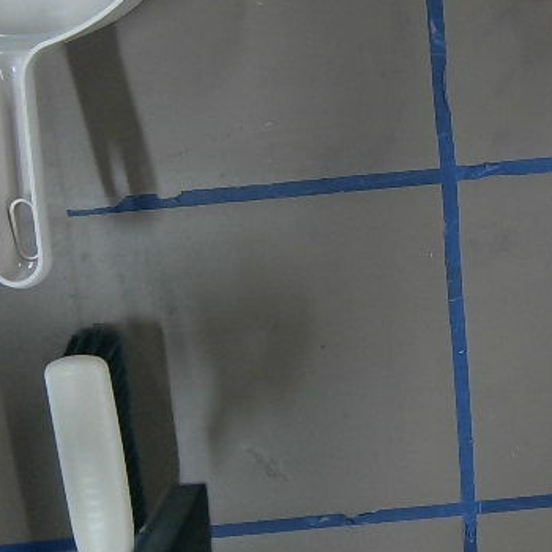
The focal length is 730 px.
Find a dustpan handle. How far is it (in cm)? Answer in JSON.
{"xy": [2, 74], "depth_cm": 40.6}
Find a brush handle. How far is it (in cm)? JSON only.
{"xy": [79, 390], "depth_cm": 44.3}
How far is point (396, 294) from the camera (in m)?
0.493
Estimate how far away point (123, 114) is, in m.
0.469
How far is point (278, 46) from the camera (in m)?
0.463
